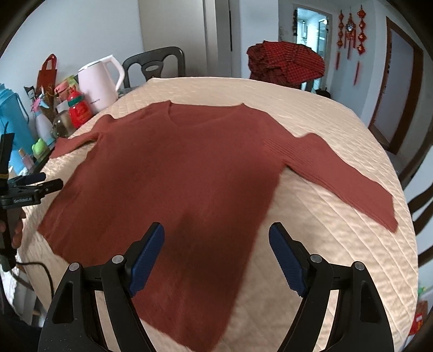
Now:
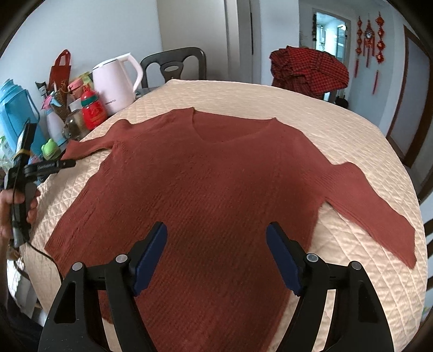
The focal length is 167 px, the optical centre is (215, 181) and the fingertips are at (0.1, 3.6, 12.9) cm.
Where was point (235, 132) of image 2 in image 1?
[207, 118]
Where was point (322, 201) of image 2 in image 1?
[282, 165]
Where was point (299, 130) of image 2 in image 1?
[266, 112]
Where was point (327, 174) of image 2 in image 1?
[288, 145]
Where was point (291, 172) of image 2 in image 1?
[256, 146]
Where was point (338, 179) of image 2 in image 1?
[300, 148]
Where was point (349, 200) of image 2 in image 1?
[313, 166]
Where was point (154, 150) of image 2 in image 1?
[135, 138]
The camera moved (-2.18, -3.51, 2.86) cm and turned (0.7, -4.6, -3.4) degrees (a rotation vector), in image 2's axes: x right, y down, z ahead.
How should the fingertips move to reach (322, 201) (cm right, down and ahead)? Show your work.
In image 1: (282, 165)
Lens distortion: too large to triangulate
Estimated depth ≈ 16.5 cm
Right of the camera ≈ 12.5 cm
Down from the camera ≈ 2.3 cm
From the fingertips = (right, down, depth) − fingertips = (12.5, 2.3, 16.5) − (0.1, 3.6, 12.9) = (12.4, -1.3, 3.6) cm
Is that point where the fingertips would close? no
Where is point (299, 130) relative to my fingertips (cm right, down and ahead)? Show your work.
In image 1: (266, 112)
Lens distortion: too large to triangulate
Estimated depth ≈ 27.2 cm
Right of the camera ≈ 15.9 cm
Down from the camera ≈ -9.6 cm
From the fingertips = (right, down, depth) − fingertips = (15.9, -9.6, 27.2) − (0.1, 3.6, 12.9) = (15.8, -13.2, 14.3) cm
Is that point where the fingertips would close? no
